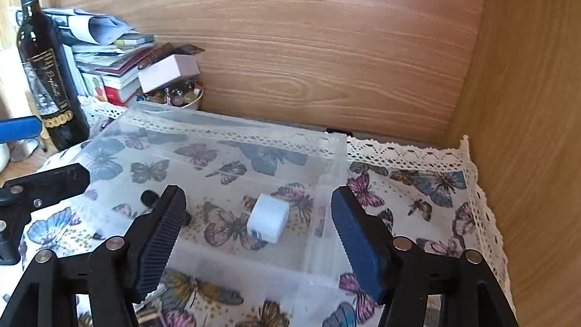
Judging by the photo, is the dark wine bottle more to the left or more to the right than the white charger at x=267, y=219?
left
In the image, to move the white charger to the dark wine bottle, is the direction down or up?
up
Is the white charger too wide for a 0.82 inches grip? True or false?
true
